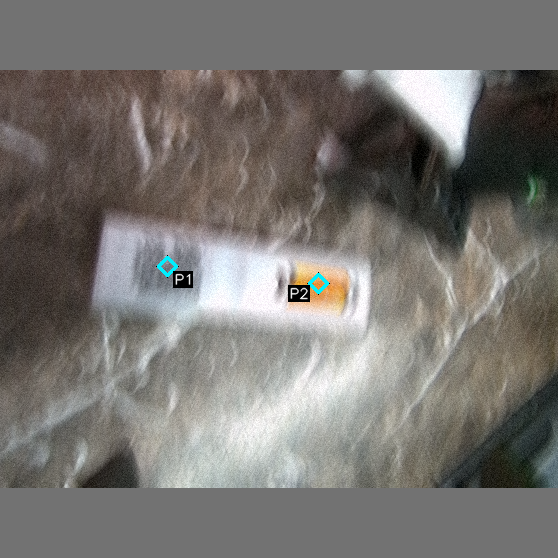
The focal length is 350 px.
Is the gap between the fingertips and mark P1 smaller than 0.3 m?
yes
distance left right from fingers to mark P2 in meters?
Approximately 0.012 m to the right.
